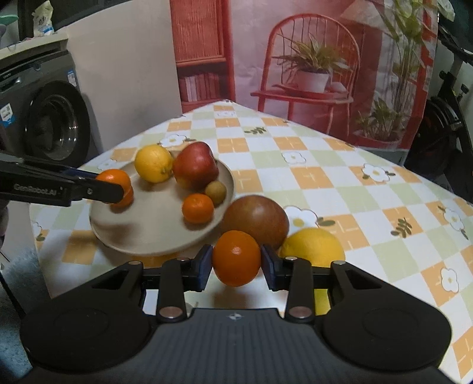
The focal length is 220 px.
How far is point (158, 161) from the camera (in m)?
0.278
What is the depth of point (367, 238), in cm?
22.8
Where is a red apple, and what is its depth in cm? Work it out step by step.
Location: (194, 167)
Edges: (185, 147), (203, 188)
Size in the image = √((203 - 185)² + (188 - 147)²) = 45 px
True size ≈ 5.7 cm
Depth = focal length × true size / size in the image = 220 × 5.7 / 45 = 27.9 cm
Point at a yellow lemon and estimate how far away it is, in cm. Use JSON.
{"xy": [153, 160], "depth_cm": 27.7}
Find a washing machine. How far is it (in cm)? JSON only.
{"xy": [56, 124], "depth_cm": 82.4}
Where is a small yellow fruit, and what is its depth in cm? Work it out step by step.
Location: (215, 190)
Edges: (209, 182), (223, 200)
Size in the image = √((223 - 209)² + (200 - 182)²) = 23 px
True size ≈ 2.7 cm
Depth = focal length × true size / size in the image = 220 × 2.7 / 23 = 25.8 cm
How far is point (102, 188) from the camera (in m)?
0.170
